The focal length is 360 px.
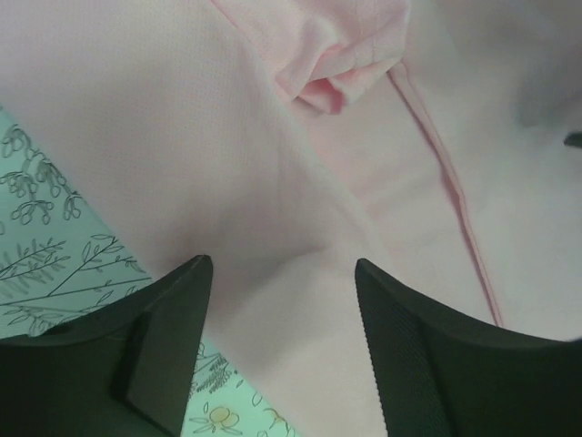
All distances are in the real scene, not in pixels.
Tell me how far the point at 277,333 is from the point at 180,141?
0.349 feet

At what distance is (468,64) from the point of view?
171 millimetres

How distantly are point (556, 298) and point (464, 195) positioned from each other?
124mm

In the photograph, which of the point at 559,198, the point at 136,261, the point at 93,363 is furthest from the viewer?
the point at 559,198

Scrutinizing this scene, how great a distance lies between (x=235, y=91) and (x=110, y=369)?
4.42 inches

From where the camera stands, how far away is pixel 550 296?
242 mm

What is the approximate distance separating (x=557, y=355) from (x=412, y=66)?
15.2cm

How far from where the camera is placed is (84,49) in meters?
0.125

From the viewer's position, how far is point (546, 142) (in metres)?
0.200

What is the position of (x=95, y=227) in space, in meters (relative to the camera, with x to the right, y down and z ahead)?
(-0.076, 0.002, 0.144)

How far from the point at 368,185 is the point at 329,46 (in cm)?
6.5

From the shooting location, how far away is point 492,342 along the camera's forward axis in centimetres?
6.3

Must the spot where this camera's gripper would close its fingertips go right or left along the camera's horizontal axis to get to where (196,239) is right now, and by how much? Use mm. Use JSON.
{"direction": "left", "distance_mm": 37}

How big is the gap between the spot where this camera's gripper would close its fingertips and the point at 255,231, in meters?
0.023

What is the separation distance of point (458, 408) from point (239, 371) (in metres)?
0.142

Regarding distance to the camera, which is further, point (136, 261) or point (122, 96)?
point (136, 261)

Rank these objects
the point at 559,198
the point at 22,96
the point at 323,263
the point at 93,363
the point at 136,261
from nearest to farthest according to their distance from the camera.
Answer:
the point at 93,363, the point at 22,96, the point at 136,261, the point at 323,263, the point at 559,198

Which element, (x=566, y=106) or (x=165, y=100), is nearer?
(x=165, y=100)

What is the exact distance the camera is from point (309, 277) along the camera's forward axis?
0.591ft

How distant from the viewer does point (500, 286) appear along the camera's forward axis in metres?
0.224

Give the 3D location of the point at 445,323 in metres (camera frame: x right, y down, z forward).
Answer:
(0.036, 0.023, 0.079)

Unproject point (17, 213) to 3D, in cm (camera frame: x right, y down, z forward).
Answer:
(-10.1, -0.3, 13.4)

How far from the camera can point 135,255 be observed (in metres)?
0.152

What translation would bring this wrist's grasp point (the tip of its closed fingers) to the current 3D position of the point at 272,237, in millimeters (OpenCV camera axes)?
(-4, -11, 18)

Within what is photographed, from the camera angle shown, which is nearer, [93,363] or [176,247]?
[93,363]

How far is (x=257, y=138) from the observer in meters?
0.152

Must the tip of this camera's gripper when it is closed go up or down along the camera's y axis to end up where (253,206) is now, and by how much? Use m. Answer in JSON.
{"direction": "up", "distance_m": 0.025}
